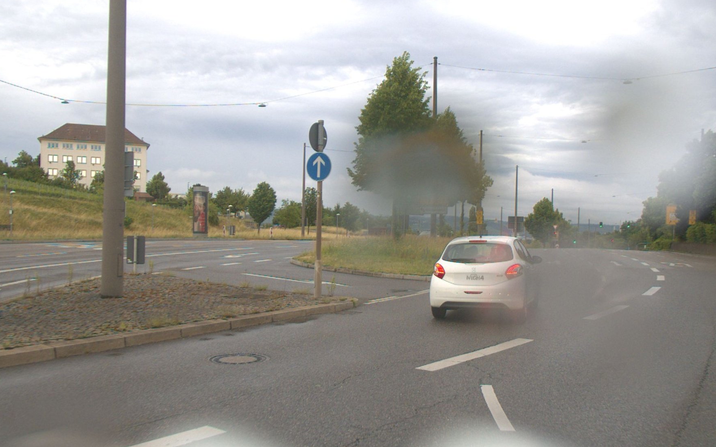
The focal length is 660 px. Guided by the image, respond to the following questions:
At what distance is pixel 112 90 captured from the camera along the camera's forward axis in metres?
12.4

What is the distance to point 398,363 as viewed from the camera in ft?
25.7

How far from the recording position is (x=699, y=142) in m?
60.9

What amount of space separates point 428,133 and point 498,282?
80.5ft

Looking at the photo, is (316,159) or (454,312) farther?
(316,159)

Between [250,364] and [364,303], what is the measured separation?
672cm

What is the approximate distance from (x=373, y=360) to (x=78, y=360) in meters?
3.56

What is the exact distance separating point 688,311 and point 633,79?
28.3 metres

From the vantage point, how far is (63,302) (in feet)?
38.3

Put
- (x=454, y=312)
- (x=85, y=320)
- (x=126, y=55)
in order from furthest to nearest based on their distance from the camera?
(x=126, y=55), (x=454, y=312), (x=85, y=320)

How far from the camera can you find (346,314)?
1251cm

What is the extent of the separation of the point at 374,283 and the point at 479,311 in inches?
354

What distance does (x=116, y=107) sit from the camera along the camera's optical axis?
1246 cm

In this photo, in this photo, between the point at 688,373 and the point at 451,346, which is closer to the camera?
the point at 688,373

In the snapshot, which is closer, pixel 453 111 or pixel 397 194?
pixel 397 194

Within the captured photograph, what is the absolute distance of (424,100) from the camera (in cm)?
3569

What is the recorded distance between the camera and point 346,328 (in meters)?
10.6

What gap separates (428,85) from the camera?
3590 cm

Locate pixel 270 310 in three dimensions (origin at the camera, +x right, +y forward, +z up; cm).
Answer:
(-155, 1162, -147)

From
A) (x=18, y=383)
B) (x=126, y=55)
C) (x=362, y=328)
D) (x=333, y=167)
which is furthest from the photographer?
(x=333, y=167)

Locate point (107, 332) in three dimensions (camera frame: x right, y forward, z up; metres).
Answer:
(-3.37, 8.81, -1.39)

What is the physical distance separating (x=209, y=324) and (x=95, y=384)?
334 centimetres

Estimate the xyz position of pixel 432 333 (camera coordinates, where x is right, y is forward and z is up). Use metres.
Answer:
(1.14, 10.09, -1.61)
